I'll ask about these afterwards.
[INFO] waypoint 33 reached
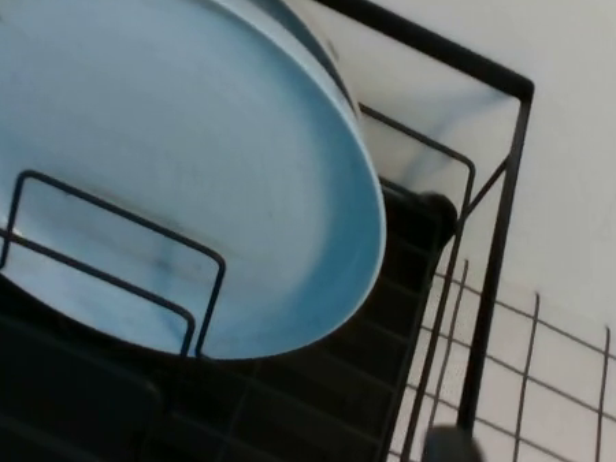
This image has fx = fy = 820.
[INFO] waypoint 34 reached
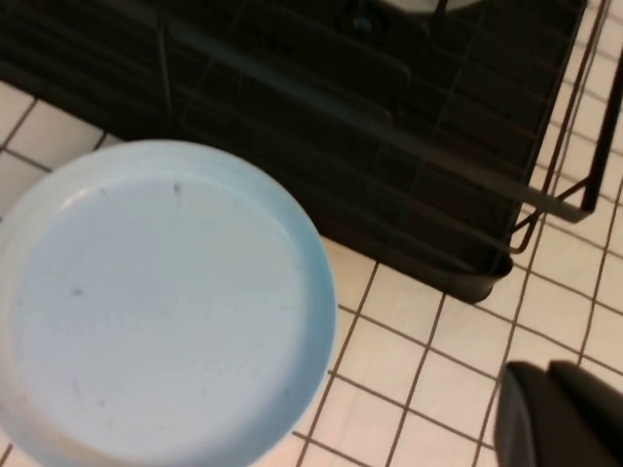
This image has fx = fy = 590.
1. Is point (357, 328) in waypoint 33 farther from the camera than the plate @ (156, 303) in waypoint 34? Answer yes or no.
yes
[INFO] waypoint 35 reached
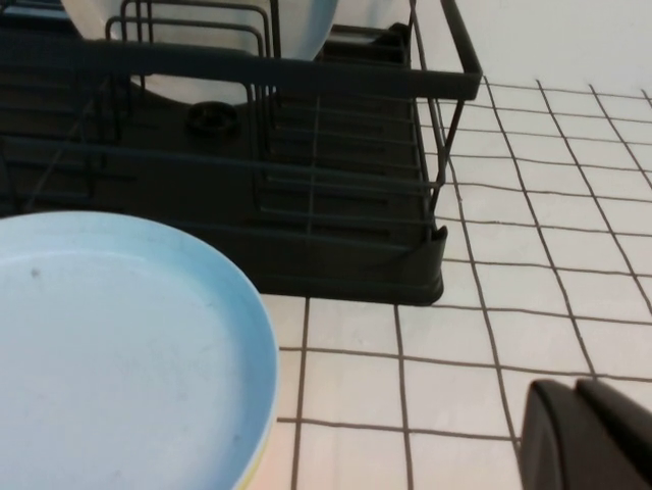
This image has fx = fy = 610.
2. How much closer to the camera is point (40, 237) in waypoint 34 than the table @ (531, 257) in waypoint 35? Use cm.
5.4 centimeters
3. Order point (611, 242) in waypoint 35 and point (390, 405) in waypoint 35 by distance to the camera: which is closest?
point (390, 405) in waypoint 35
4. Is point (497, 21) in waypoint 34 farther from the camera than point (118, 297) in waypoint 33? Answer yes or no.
yes
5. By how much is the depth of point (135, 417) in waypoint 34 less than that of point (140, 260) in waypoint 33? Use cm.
5.1 centimeters
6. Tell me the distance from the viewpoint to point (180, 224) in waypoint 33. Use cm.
36.6 centimeters
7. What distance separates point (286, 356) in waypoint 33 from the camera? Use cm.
43.0 centimeters
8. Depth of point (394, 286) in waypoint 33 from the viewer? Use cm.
48.0 centimeters
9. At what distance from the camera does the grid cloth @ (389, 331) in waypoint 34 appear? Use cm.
38.9 centimeters
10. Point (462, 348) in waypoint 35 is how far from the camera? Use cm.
33.2 centimeters
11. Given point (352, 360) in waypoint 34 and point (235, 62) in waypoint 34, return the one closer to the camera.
point (235, 62) in waypoint 34
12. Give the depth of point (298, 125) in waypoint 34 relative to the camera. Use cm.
41.2 centimeters
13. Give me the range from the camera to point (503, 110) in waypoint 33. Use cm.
44.9 centimeters
